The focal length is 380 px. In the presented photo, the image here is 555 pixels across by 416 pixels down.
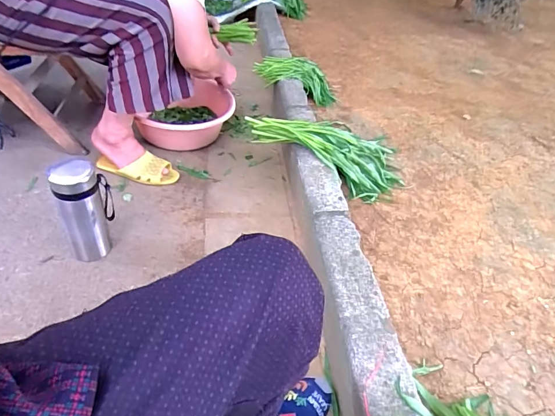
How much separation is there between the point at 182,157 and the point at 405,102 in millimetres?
895

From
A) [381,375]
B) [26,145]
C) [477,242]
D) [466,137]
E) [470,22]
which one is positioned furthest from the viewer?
[470,22]

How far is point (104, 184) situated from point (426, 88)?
1362 millimetres

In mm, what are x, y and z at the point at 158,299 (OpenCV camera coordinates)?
(-94, 72, 301)

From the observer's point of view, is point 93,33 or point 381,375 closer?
point 381,375

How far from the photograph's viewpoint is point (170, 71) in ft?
2.97

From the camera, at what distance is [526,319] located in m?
0.78

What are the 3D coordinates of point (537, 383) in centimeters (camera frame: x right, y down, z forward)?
(47.9, 32.3, 68.2)

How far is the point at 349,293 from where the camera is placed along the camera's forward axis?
2.302 ft

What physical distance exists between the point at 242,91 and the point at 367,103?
506 mm

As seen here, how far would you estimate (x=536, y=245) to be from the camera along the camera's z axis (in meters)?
0.94

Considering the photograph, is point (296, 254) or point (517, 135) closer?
point (296, 254)

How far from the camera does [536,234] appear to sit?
3.174ft

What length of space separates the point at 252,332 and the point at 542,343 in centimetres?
73.4

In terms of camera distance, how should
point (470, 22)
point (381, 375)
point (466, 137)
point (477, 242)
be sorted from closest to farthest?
1. point (381, 375)
2. point (477, 242)
3. point (466, 137)
4. point (470, 22)

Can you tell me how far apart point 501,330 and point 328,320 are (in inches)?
13.86

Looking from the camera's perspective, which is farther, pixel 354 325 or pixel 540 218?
pixel 540 218

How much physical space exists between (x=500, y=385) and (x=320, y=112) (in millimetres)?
949

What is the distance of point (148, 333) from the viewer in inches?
11.06

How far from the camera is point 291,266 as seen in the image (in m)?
0.32

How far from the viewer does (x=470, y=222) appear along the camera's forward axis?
989mm

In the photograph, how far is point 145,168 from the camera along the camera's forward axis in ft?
3.45

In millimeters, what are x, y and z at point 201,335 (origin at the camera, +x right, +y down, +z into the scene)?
(-57, 95, 284)
